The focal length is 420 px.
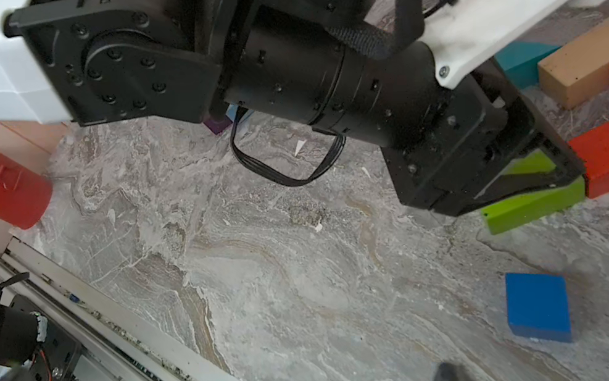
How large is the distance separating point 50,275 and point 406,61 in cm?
58.5

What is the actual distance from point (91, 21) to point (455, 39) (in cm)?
16.9

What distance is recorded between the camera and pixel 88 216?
0.59m

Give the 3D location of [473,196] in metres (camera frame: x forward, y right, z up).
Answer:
(0.241, 0.087, -0.001)

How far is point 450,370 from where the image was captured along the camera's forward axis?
0.321 feet

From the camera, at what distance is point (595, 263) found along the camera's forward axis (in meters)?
0.30

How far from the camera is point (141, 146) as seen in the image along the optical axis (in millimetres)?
597

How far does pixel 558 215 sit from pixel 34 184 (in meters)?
0.70

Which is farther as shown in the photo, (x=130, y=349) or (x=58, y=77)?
(x=130, y=349)

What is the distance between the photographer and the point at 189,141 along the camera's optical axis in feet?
1.79

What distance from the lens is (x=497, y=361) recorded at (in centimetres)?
30.5

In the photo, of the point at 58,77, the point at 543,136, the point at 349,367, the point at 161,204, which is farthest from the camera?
the point at 161,204

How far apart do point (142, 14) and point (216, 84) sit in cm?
4.2

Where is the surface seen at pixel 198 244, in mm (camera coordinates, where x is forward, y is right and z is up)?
(462, -123, -57)

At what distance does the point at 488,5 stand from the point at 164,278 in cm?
39.9

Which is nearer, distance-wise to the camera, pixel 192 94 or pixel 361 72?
pixel 192 94

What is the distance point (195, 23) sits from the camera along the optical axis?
0.559ft

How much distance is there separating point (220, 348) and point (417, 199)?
0.826ft

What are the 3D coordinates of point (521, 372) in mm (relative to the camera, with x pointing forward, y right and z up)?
(297, 132, -105)

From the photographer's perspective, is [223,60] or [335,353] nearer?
[223,60]

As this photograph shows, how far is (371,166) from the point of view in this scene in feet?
1.33

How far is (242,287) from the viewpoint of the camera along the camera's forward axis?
412 mm

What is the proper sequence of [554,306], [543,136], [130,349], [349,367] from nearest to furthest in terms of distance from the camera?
[543,136] → [554,306] → [349,367] → [130,349]
